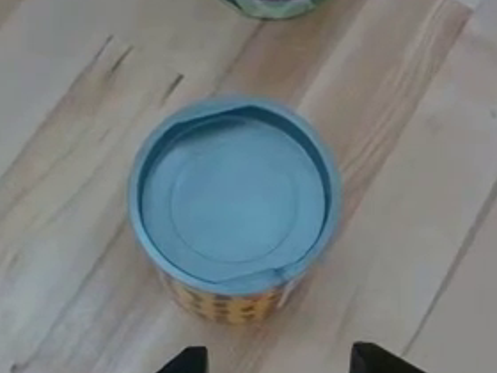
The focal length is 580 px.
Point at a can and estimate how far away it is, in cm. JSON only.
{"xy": [233, 182], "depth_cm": 18.5}
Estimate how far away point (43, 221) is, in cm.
23.4
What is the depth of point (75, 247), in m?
0.23
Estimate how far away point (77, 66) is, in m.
0.25
